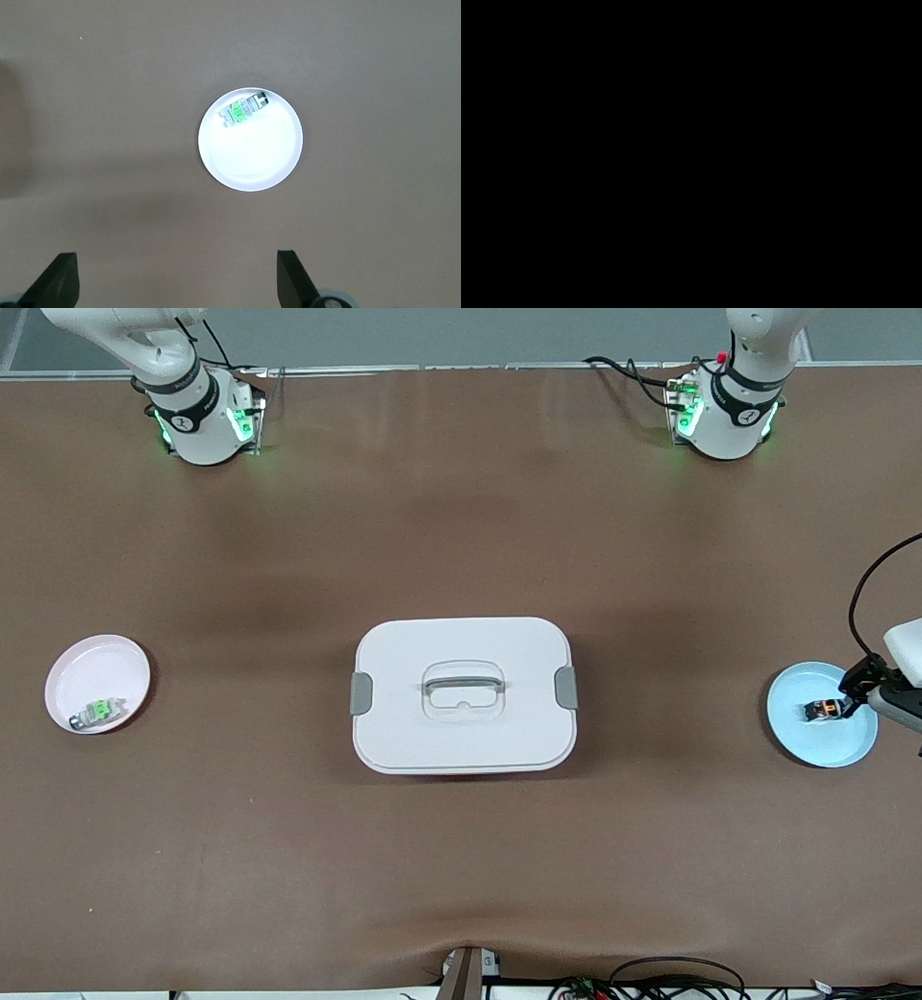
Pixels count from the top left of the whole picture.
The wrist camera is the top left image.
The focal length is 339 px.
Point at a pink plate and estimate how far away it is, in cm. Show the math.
Pixel: (255, 159)
Endpoints: (198, 139), (302, 139)
Size in the image = 302 - 198 = 104 px
Physical size: about 18.4 cm
Distance = focal length * physical size / size in the image = 339 * 18.4 / 104 = 60.0 cm
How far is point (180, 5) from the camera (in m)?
0.595
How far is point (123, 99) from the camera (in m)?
0.612
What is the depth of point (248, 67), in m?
0.602
